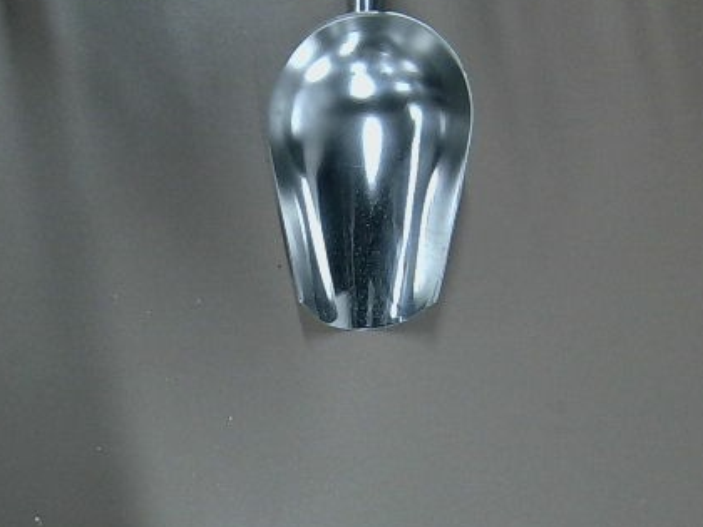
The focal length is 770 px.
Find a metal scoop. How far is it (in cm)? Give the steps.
Location: (370, 109)
Endpoints: (271, 152), (466, 152)
Size in the image = 466 - 271 = 195 px
Physical size: about 9.3 cm
Depth = focal length * physical size / size in the image = 770 * 9.3 / 195 = 36.7 cm
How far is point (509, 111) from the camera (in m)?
0.40
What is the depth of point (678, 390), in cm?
40.3
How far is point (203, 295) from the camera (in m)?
0.41
